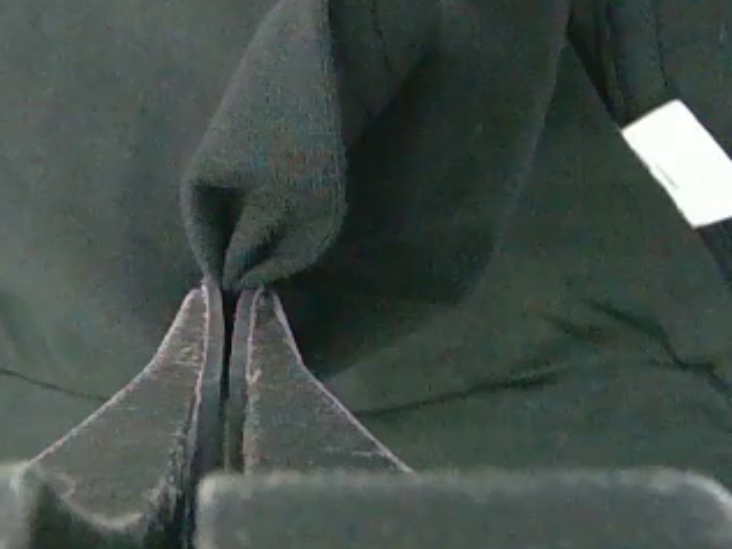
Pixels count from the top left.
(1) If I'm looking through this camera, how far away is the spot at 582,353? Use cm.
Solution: 20.8 cm.
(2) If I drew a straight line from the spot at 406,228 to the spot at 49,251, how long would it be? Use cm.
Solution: 11.8 cm.
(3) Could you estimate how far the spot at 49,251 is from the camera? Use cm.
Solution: 24.1 cm.
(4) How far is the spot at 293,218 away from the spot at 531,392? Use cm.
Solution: 9.8 cm.
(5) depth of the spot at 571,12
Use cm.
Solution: 18.1 cm.
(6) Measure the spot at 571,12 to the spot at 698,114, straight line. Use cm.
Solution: 3.1 cm.
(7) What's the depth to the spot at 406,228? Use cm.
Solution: 17.0 cm.
